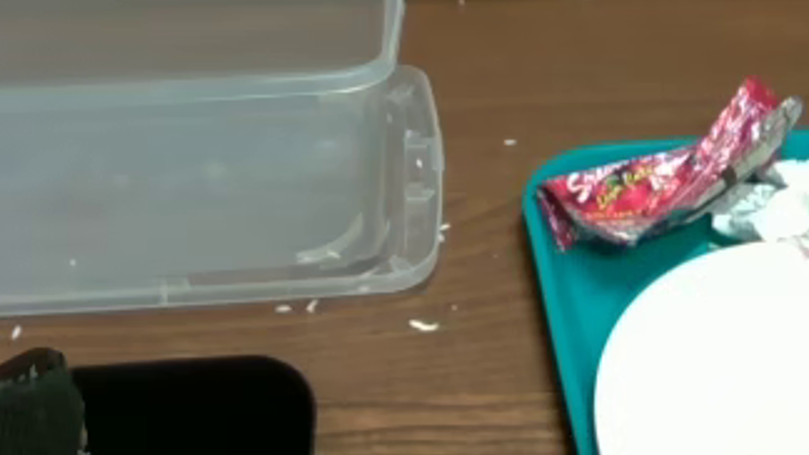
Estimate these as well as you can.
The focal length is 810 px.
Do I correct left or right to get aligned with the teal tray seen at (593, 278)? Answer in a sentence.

With the gripper as reference, the teal tray seen at (593, 278) sits to the right.

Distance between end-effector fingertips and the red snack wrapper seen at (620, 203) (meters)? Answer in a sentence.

From the end effector fingertips to the red snack wrapper seen at (620, 203) it is 0.278 meters.

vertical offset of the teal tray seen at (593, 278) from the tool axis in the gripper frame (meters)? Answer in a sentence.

The up/down offset of the teal tray seen at (593, 278) from the tool axis, in the end effector's frame, is 0.146 meters down.

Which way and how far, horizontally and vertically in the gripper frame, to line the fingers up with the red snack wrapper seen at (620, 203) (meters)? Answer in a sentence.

To center the red snack wrapper seen at (620, 203) on the tool axis, the gripper moves 0.068 meters to the right and 0.127 meters down.

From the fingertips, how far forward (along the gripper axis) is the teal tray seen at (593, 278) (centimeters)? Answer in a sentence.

The gripper's remaining advance to be level with the teal tray seen at (593, 278) is 20.9 centimeters.

